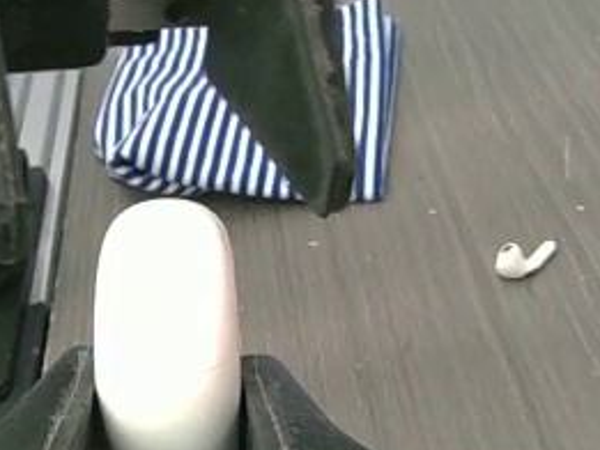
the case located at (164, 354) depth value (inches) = 4.6
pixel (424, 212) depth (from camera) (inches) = 19.5
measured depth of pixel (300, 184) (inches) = 6.8
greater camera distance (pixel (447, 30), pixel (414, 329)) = pixel (447, 30)
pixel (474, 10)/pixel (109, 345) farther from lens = pixel (474, 10)
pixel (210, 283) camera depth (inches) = 4.9
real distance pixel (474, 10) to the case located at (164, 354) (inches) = 22.4
